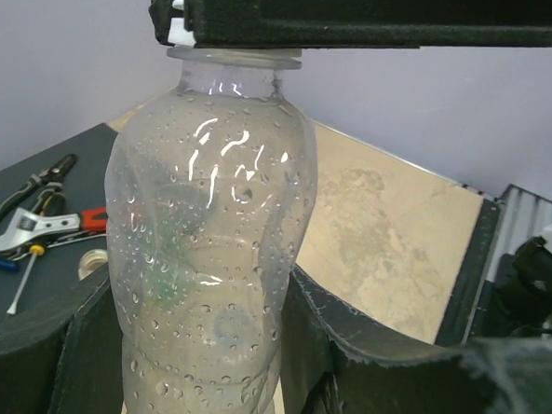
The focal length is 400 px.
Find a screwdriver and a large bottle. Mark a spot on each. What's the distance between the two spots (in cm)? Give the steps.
Screwdriver: pixel (49, 206), depth ≈ 58.2 cm
Large bottle: pixel (211, 171), depth ≈ 8.2 cm
Difference across the image ≈ 25.5 cm
Depth difference = 58.2 − 8.2 = 50.0 cm
Distance = √(difference across the image² + depth difference²) = √(25.5² + 50.0²) = 56.1 cm
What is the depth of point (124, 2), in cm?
73.7
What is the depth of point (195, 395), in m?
0.093
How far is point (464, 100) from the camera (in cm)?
74.1
